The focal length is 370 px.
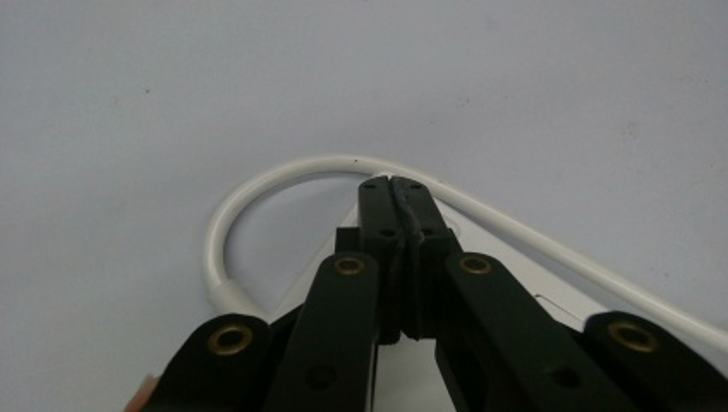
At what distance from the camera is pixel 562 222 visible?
0.496ft

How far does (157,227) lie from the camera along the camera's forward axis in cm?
13.4

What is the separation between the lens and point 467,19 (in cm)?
18.8

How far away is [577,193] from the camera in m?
0.16

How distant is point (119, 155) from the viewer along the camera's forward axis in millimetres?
143

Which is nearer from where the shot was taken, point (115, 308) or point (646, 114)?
point (115, 308)

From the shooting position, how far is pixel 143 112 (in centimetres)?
15.1

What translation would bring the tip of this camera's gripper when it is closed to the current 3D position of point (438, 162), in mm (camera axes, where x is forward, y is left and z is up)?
(43, -22, 26)

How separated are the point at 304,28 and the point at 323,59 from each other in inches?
0.80

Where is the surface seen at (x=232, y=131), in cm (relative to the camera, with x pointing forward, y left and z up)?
(15.2, 5.4, 3.1)

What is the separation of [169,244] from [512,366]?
0.12 m

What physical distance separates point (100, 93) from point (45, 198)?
1.87 inches

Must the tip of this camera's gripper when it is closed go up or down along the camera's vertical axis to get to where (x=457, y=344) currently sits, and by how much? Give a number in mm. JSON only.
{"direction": "down", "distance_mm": 19}

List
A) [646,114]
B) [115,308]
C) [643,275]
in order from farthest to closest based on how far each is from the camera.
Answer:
1. [646,114]
2. [643,275]
3. [115,308]

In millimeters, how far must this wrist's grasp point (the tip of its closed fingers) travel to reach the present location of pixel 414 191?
20

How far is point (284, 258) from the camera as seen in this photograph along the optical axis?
0.441ft

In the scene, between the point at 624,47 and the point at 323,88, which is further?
the point at 624,47

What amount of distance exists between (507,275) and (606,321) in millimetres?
17

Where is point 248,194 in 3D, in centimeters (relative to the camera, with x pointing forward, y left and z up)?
(13.6, 4.2, 0.4)

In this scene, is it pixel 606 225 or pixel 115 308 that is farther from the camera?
pixel 606 225

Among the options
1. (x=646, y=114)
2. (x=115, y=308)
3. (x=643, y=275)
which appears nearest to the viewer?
(x=115, y=308)

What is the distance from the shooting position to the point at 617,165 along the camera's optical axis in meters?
0.16

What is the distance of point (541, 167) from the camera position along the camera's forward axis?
0.526 feet

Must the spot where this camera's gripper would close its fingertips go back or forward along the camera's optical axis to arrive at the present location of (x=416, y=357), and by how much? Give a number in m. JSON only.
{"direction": "back", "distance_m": 0.023}

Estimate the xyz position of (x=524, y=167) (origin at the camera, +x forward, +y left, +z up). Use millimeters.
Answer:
(159, -69, 17)

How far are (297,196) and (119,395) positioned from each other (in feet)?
0.28

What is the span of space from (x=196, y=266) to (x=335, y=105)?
0.281 ft
